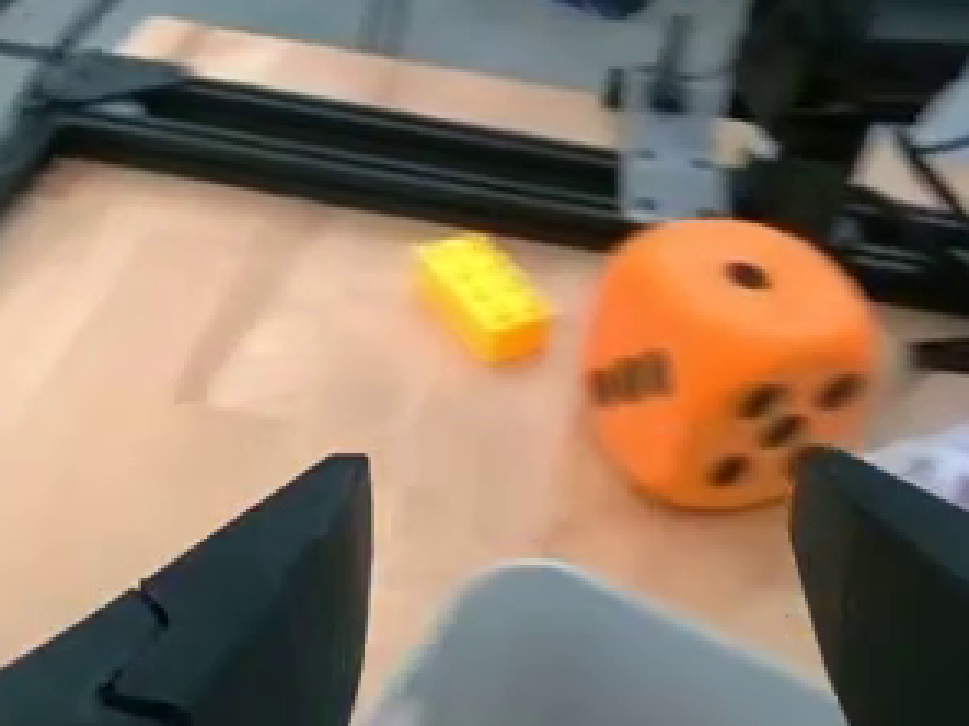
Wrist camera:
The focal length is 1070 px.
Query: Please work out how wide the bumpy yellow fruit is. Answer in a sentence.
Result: There isn't a bumpy yellow fruit in this view.
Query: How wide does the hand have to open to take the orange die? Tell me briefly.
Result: Around 10.5 cm, I'd say.
